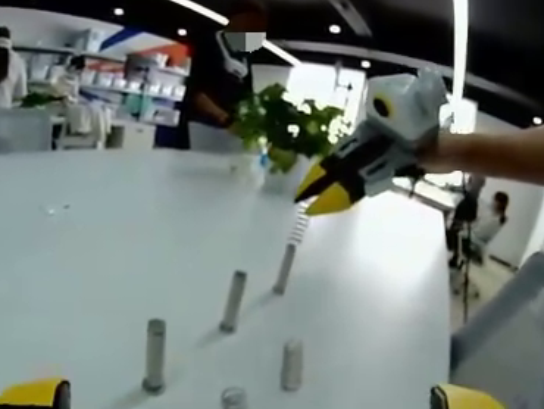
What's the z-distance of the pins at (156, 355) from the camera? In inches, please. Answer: 7in
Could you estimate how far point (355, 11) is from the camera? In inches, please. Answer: 138in
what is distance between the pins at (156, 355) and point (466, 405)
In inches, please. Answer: 7in
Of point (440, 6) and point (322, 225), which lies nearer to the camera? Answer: Point (322, 225)
